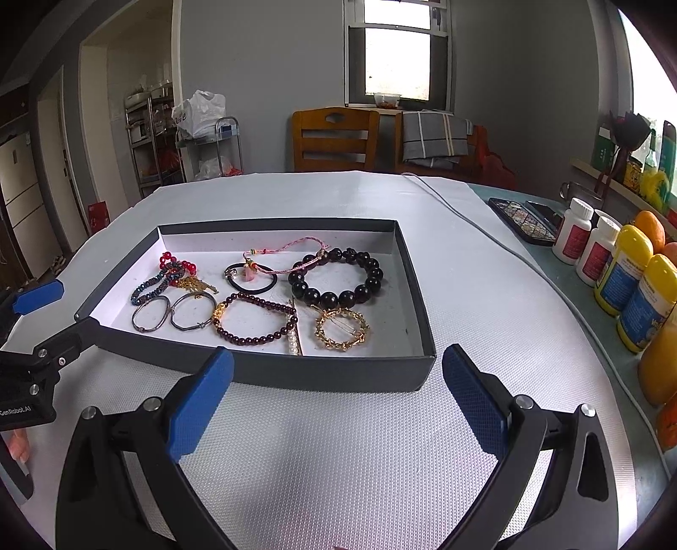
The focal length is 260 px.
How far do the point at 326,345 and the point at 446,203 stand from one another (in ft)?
1.126

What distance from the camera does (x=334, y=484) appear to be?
4.27 inches

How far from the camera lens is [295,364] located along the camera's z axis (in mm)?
135

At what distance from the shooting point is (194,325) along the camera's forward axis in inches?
7.60

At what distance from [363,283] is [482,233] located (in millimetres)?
215

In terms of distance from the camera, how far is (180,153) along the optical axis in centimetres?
119.1

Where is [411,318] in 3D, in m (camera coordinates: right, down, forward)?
(0.056, 0.030, 0.185)

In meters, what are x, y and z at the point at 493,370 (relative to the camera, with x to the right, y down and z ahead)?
(0.119, 0.070, 0.161)

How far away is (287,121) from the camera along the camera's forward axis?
1106mm

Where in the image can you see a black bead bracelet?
[337,277]

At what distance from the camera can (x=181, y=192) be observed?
20.04 inches

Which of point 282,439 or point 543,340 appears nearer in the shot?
point 282,439

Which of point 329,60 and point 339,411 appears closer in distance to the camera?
point 339,411

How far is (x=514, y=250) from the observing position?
29.4cm

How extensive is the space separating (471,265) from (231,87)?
137.5 centimetres

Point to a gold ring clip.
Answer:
(342, 328)

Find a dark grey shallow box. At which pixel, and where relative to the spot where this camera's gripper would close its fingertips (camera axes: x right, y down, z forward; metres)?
(339,374), offset (0.001, 0.018, 0.011)

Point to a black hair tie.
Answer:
(251,277)

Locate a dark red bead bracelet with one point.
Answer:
(254, 319)

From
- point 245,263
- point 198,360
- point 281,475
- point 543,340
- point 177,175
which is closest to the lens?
point 281,475

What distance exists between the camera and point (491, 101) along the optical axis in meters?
0.875

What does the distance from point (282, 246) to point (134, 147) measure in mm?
2586

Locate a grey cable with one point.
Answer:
[485, 232]
